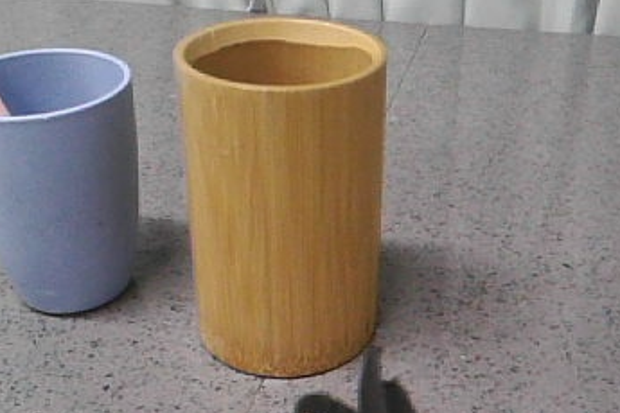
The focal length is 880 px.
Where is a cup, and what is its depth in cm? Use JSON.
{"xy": [49, 169], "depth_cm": 36.0}
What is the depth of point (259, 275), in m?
0.345
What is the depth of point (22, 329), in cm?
40.2
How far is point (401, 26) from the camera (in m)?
0.767
